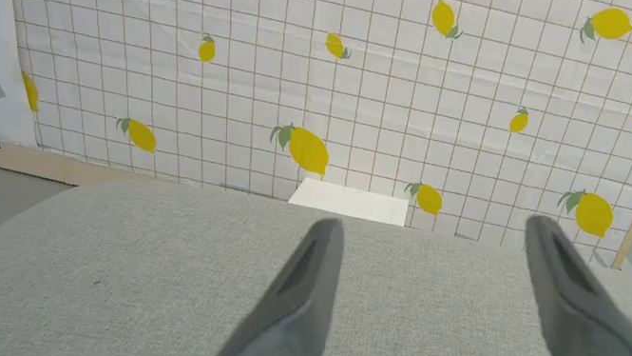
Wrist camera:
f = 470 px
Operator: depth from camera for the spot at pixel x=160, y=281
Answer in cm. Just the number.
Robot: 34.1
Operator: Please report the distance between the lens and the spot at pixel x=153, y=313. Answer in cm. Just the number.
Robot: 31.2
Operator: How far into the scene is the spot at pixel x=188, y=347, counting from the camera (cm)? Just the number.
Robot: 28.4
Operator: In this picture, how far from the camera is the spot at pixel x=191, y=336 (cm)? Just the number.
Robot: 29.3
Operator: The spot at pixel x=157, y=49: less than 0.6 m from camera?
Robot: no
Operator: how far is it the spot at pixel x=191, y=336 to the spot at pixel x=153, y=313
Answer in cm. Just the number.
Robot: 3.4
